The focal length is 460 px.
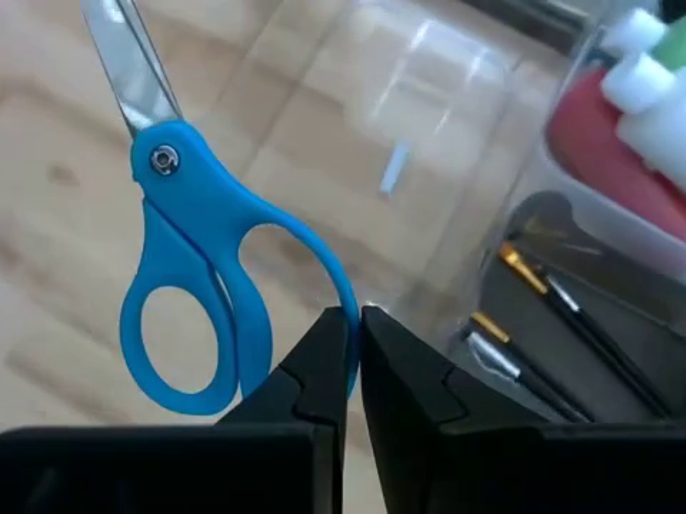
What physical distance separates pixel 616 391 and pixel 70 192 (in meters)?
0.406

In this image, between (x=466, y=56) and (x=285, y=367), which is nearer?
(x=285, y=367)

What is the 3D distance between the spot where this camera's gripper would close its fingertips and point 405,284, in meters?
0.222

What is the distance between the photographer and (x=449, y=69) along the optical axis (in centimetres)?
36.4

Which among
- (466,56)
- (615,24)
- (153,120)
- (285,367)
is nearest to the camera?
(285,367)

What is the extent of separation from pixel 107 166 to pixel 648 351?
15.88 inches

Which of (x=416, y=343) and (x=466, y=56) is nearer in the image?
(x=416, y=343)

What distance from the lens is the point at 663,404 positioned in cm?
32.6

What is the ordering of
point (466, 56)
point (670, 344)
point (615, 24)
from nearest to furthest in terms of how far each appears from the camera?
point (615, 24) → point (670, 344) → point (466, 56)

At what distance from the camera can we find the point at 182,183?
0.357 ft

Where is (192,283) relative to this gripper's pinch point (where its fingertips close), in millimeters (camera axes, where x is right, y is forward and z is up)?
(-43, 5, 11)

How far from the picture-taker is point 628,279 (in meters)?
0.339

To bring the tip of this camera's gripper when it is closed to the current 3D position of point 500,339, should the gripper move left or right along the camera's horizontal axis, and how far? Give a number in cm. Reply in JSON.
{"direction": "right", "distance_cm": 10.3}

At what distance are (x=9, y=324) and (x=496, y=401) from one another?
1.126ft

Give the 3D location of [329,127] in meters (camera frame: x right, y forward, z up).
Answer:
(-0.011, 0.346, 0.096)

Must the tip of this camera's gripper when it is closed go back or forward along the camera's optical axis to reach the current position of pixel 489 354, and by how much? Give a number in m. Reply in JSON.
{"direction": "forward", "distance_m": 0.213}

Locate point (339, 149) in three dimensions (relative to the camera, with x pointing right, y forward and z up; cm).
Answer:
(-0.3, 34.4, 8.0)

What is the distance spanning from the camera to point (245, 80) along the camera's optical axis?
0.349 m

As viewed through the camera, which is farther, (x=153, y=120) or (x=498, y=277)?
(x=498, y=277)

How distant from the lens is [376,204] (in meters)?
0.338

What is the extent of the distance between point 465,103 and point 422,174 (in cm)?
6.8

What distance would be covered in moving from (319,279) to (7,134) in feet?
0.827

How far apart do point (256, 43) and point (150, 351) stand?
24.3 centimetres

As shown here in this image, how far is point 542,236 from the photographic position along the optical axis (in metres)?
0.341

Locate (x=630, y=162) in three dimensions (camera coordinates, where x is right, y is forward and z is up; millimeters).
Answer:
(181, 300, 60)

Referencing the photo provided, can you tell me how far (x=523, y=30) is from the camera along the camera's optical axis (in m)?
0.372

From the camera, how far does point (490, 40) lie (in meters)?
0.371
